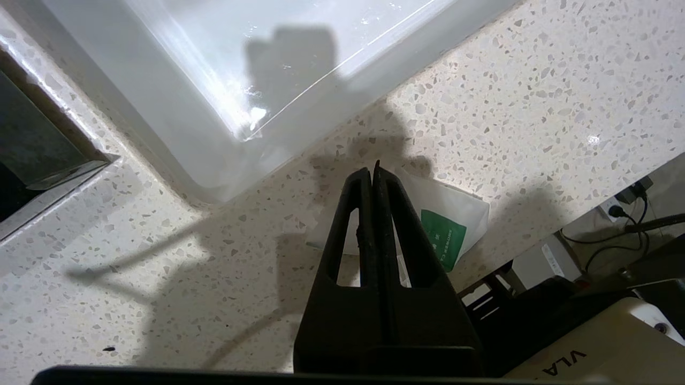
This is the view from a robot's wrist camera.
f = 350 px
The image puts the surface at <263, 53> at a depth of 276 millimetres.
The 3D distance between the surface at <293, 195> and the surface at <215, 153> comes to 83 millimetres.
The distance from the camera to the surface at <293, 195> is 187 millimetres.
The surface at <662, 325> sits 257 millimetres from the camera.
Measured from the camera, the surface at <374, 97> is 182 millimetres away.
The range from the camera to the surface at <376, 47> is 281 millimetres.
